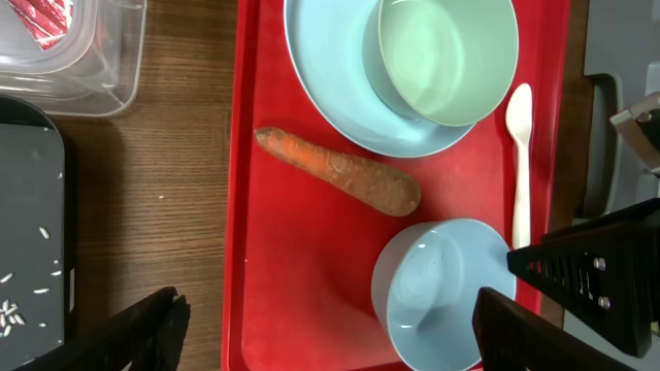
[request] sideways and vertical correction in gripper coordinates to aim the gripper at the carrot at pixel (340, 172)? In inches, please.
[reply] Aligning the claw with the carrot at pixel (340, 172) in the gripper frame takes 0.3 inches right and 0.9 inches down.
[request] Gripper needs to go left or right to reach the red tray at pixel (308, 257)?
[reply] The answer is left.
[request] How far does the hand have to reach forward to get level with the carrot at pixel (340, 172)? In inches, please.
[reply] Approx. 5.7 inches.
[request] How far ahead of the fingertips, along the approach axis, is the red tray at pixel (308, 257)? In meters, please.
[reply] Approximately 0.134 meters.
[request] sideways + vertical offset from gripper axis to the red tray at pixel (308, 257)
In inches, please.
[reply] The gripper should go 0.6 inches left and 3.4 inches down.
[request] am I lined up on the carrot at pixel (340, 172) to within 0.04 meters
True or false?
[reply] true
